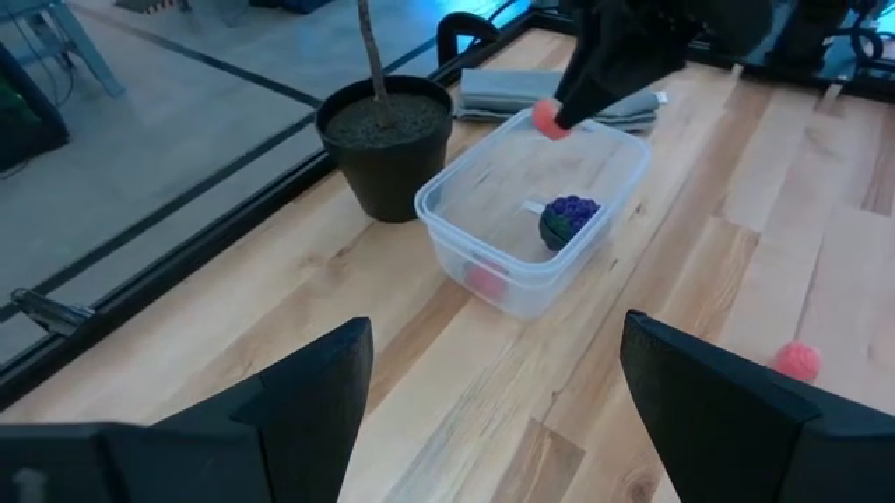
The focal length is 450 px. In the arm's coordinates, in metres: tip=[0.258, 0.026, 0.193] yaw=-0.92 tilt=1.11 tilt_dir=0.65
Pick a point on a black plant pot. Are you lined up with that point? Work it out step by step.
Black plant pot: pixel (386, 172)
Spot straight below the gripper: below the image
Offset right in the image ~ -0.065 m
Offset up in the image ~ 0.248 m
Image right, in the arm's axes = (cos(yaw), sin(yaw)) = (cos(-0.92), sin(-0.92)) = (0.606, -0.796)
Image up, in the arm's axes = (-sin(yaw), cos(yaw)) = (0.796, 0.606)
Move = offset right * image right + offset up * image up = -0.065 * (0.606, -0.796) + 0.248 * (0.796, 0.606) = (0.158, 0.202) m
Goal = tip + move = (0.258, 0.026) + (0.158, 0.202) = (0.416, 0.228) m
Length of the move = sqrt(0.158**2 + 0.202**2) = 0.256 m
Lined up (within 0.02 m)? 0.256 >= 0.02, so no
